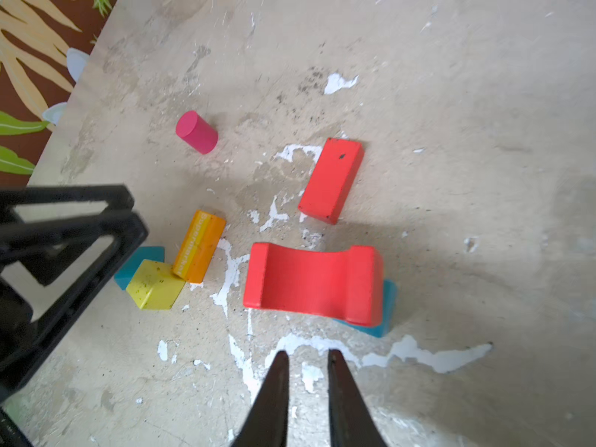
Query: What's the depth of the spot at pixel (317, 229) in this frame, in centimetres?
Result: 19.6
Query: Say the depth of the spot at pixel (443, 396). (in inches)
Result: 5.4
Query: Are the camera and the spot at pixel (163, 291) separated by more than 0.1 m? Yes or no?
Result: Yes
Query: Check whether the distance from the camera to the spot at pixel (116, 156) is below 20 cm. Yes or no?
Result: No
